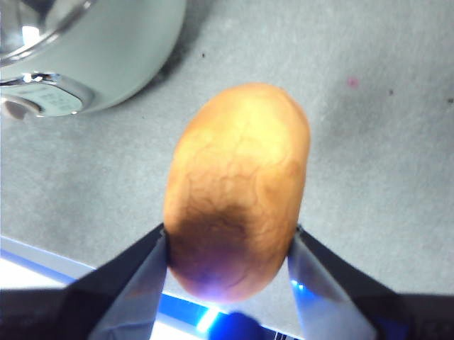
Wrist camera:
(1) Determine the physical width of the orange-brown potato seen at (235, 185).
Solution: 4.9 cm.
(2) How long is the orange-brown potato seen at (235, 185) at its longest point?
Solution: 8.2 cm.
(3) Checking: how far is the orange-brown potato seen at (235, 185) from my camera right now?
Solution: 10.5 cm.
